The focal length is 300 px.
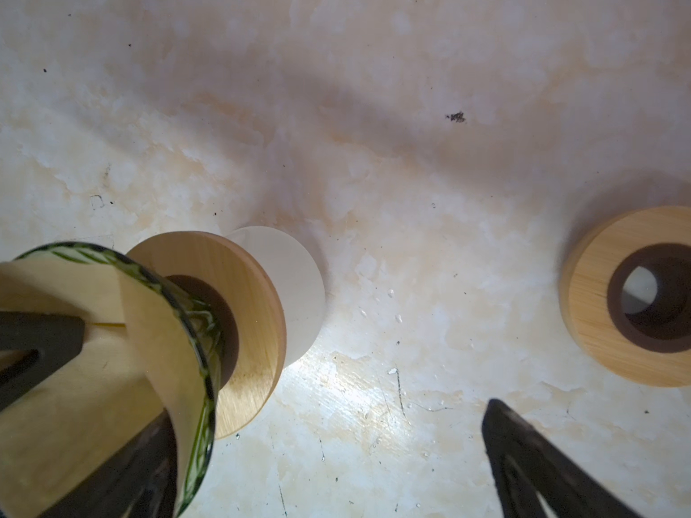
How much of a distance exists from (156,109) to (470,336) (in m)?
0.302

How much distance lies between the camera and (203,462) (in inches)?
3.65

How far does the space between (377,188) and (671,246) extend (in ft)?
0.573

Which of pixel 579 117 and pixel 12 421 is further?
pixel 579 117

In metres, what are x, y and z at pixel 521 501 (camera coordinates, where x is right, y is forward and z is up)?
(0.045, 0.083, -0.059)

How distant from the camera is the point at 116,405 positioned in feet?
0.400

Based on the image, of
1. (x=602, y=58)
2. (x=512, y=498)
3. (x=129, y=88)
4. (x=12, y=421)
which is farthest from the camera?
(x=129, y=88)

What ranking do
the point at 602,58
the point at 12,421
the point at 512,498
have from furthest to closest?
the point at 602,58 > the point at 12,421 > the point at 512,498

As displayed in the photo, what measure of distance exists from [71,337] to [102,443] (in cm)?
4.0

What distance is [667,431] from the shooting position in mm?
216

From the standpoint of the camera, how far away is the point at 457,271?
22.3cm

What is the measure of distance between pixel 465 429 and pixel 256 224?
0.713 ft

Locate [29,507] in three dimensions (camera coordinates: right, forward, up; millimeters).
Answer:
(-106, 99, -78)

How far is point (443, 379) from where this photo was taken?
233 mm

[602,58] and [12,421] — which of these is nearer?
[12,421]

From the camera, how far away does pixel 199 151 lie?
0.240 meters

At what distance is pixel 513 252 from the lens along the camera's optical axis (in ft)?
0.711

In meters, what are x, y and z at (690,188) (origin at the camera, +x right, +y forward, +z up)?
(0.219, 0.199, 0.042)

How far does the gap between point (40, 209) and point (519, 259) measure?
0.409 m

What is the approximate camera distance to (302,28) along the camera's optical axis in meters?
0.220

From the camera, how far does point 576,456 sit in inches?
8.88

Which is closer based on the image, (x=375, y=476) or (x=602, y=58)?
(x=602, y=58)

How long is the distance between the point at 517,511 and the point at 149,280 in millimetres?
117
